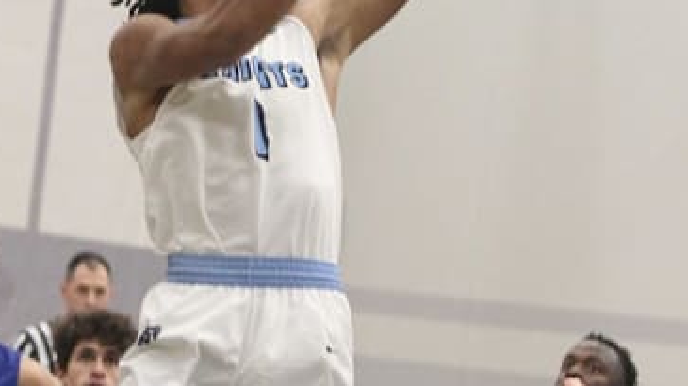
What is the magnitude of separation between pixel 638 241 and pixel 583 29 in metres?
1.84

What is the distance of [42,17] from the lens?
27.2 metres

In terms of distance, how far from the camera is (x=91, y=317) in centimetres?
1259

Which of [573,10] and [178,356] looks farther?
[573,10]

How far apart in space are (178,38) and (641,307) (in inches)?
889

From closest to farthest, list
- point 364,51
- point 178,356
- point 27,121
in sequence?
point 178,356 → point 27,121 → point 364,51

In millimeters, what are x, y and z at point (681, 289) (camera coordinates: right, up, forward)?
(2616, -745, 30032)

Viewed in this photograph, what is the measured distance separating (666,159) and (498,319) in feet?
6.50

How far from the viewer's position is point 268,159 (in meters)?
8.09

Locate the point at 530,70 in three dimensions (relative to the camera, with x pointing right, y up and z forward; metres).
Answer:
(1.51, 0.99, 31.27)

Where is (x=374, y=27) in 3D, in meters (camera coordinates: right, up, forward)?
(0.07, 0.39, 9.00)

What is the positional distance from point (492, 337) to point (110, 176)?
413 centimetres

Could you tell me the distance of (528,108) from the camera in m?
31.2

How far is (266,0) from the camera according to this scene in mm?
7718

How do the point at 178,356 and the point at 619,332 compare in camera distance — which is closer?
the point at 178,356

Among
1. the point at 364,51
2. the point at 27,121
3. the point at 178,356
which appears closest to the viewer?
the point at 178,356

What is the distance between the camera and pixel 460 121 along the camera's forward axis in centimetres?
3176

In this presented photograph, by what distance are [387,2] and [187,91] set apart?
86 centimetres

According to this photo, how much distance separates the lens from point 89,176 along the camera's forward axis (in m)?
28.2

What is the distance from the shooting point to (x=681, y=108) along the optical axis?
99.4 ft

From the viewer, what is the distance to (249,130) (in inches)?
319

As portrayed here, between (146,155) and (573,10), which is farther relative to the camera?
(573,10)

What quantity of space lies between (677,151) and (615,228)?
83 cm
